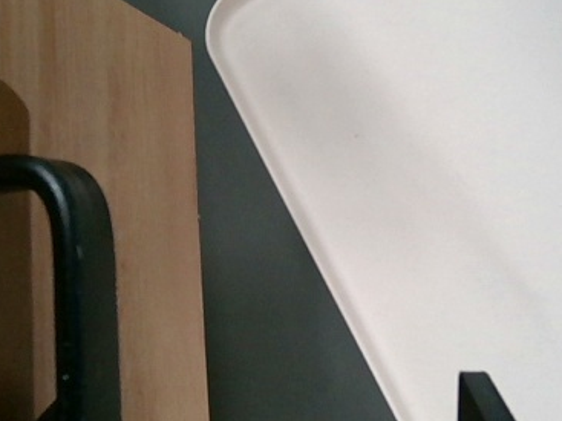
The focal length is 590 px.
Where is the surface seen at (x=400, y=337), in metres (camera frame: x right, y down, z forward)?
(0.075, 0.079, 0.367)

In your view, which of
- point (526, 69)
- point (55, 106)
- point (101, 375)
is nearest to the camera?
point (101, 375)

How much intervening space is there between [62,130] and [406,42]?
241mm

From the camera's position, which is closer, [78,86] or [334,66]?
[78,86]

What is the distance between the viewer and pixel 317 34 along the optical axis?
1.279 feet

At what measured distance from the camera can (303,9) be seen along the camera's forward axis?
39.4 centimetres

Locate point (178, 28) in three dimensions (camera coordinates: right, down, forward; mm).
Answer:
(-75, -134, 432)

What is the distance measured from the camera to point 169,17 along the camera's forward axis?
43.5cm

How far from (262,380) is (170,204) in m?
0.197

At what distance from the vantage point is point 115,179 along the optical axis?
0.220m

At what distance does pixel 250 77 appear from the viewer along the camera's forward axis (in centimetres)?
40.8

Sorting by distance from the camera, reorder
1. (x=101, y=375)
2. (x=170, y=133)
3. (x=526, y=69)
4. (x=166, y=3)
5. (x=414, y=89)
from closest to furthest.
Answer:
(x=101, y=375)
(x=170, y=133)
(x=526, y=69)
(x=414, y=89)
(x=166, y=3)

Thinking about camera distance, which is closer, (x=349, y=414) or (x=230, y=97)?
(x=349, y=414)

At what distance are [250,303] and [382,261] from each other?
9.9 centimetres

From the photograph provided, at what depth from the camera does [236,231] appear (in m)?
0.416

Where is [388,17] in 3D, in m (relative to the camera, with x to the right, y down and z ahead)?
(0.069, -0.125, 0.372)

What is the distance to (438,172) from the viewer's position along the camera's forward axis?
359 mm

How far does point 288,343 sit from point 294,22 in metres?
0.217

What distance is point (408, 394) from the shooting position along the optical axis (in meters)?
0.365

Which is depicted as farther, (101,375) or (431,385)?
(431,385)

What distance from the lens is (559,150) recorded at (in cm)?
33.3

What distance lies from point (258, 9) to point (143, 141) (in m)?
0.203

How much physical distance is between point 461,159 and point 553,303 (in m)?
0.099
